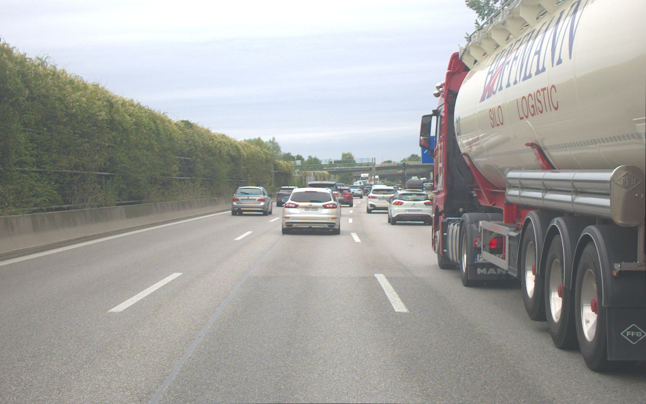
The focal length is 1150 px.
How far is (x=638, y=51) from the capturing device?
8091 mm

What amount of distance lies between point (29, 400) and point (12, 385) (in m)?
0.76

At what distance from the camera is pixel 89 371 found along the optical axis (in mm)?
9434

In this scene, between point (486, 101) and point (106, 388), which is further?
point (486, 101)

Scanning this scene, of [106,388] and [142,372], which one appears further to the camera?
[142,372]

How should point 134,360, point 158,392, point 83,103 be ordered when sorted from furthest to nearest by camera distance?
1. point 83,103
2. point 134,360
3. point 158,392

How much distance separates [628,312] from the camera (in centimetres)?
874

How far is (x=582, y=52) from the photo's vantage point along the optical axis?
9.95 meters

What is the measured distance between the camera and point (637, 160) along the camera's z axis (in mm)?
9207

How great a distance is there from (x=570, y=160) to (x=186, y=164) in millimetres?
44139

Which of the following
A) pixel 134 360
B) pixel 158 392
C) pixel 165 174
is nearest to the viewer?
pixel 158 392

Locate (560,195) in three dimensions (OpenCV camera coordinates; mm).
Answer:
(2364, -26, 11394)

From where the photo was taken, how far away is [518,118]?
43.9 ft

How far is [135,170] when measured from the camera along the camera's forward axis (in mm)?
41664

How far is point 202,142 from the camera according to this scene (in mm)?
60126

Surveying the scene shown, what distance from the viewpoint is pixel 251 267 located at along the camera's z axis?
21223mm

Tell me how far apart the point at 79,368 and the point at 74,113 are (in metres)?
22.7

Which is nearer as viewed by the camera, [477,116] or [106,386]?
[106,386]

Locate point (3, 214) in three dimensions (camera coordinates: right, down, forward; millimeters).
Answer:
(-6954, 374, 25269)

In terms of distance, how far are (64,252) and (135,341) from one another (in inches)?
574

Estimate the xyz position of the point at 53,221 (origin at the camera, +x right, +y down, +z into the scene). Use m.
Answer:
(-6.49, 0.57, 27.97)

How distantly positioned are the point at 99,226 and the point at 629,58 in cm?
2612

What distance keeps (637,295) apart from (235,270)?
500 inches
